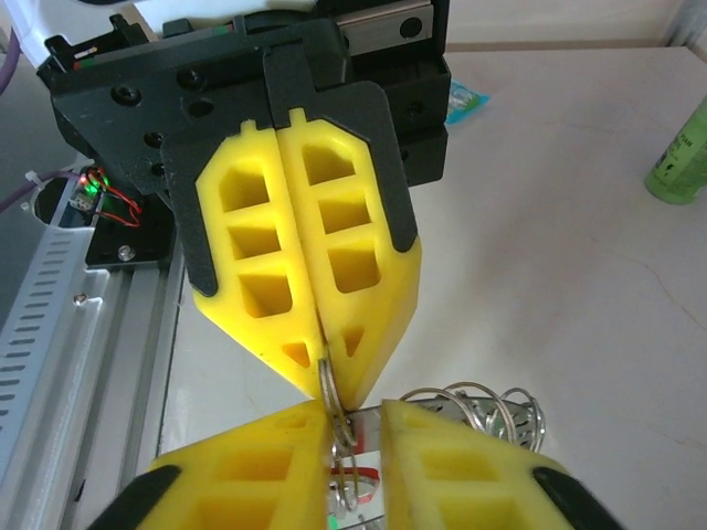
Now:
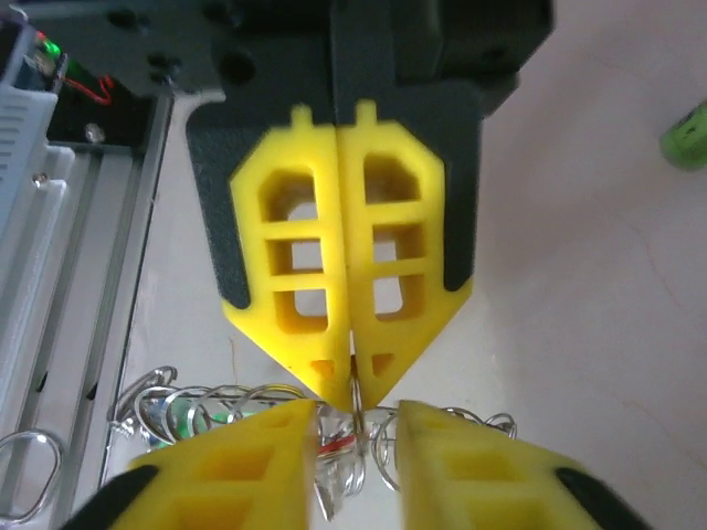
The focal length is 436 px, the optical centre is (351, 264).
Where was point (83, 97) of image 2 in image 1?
[116, 226]
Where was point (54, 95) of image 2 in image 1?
[92, 228]
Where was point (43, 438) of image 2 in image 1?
out of view
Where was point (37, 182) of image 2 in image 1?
[77, 302]
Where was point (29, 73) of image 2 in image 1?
[72, 214]
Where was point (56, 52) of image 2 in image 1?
[94, 192]
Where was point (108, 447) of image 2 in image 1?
out of view
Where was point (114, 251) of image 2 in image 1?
[145, 353]
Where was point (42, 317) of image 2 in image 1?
[81, 423]
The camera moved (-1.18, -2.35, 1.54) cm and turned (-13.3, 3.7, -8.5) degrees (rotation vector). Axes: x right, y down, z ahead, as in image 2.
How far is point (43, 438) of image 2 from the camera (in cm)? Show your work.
Same point in image 1: out of view, so can't triangulate
Depth ≈ 24.7 cm
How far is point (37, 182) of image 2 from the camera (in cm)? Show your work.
Same point in image 1: (77, 302)
Lens distortion: small
Corrected for the turn = (77, 302) rotated by (13.3, -3.7, 8.5) degrees = (35, 154)
Parallax in y = 154 − 182 = -28 px
Pixels from centre = 154 − 264 = -110 px
Depth = (focal length × move down − pixels from centre × move ahead) ÷ parallax = (436 × (-2.35) − (-110) × 1.54) ÷ (-28) = (-1024.6 − (-169.4)) ÷ (-28) = -855.2 ÷ (-28) = 30.5 cm
